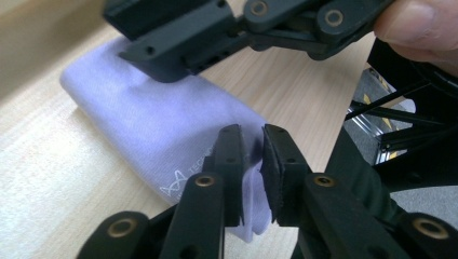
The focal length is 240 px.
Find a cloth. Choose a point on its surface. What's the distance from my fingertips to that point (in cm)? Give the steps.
Where the fingertips would meet: pixel (249, 145), depth ≈ 11.4 cm
Cloth: pixel (159, 120), depth ≈ 8.2 cm
Ahead = object depth − fingertip depth = 8.2 − 11.4 = -3.2 cm
Right of the fingertips ≈ -3.4 cm
Down from the fingertips ≈ -1.1 cm
Distance = √(ahead² + right² + down²) = √((-3.2)² + (-3.4)² + (-1.1)²) = 4.8 cm
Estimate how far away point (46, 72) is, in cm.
10.6
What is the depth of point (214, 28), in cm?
7.7
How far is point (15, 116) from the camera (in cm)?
9.7
